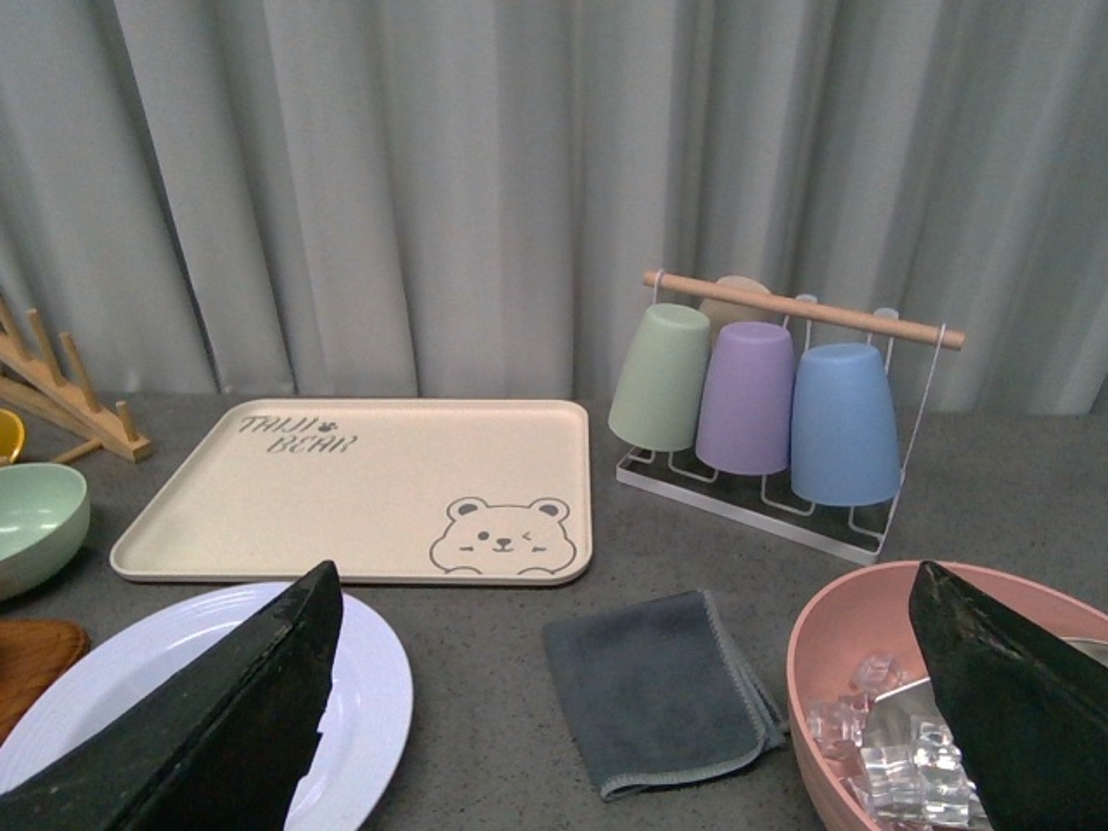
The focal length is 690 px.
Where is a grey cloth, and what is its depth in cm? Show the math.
Location: (667, 708)
Edge pixels: (566, 719), (749, 667)
Size in the image = √((749 - 566)² + (719 - 667)²) = 190 px
True size ≈ 12.0 cm
Depth = focal length × true size / size in the image = 690 × 12.0 / 190 = 43.6 cm
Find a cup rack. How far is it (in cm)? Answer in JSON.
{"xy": [764, 502], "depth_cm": 59.6}
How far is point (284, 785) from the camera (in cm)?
8.4
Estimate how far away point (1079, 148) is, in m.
0.642
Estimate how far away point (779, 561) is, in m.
0.545
